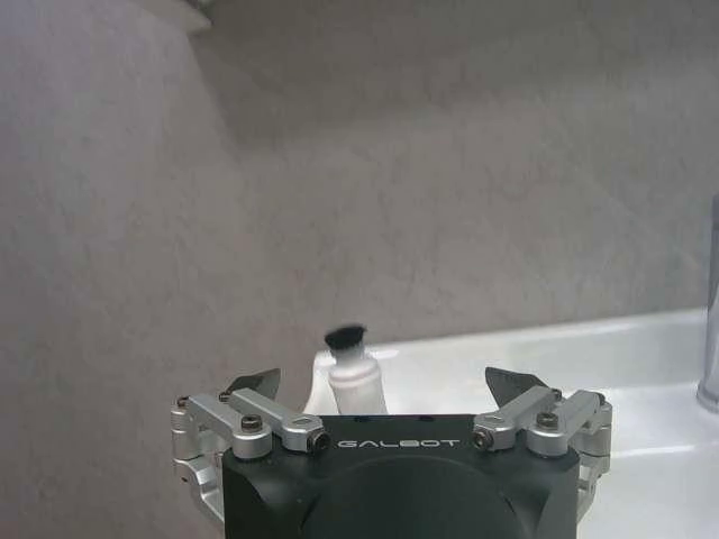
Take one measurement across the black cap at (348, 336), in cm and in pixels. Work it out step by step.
True size ≈ 3.0 cm
Opposite edges: (326, 344), (364, 331)
Size in pixels = √((364 − 326)² + (344 − 331)²) = 40 px
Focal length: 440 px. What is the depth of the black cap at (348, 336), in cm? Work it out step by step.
Distance from the camera = focal length × true size ÷ size in pixels = 440 × 3.0 ÷ 40 = 33.0 cm
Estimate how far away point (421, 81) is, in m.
0.43
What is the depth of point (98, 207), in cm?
50.7
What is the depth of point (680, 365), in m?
0.42
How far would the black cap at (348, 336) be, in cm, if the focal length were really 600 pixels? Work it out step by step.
Distance from the camera = focal length × true size ÷ size in pixels = 600 × 3.0 ÷ 40 = 45.0 cm
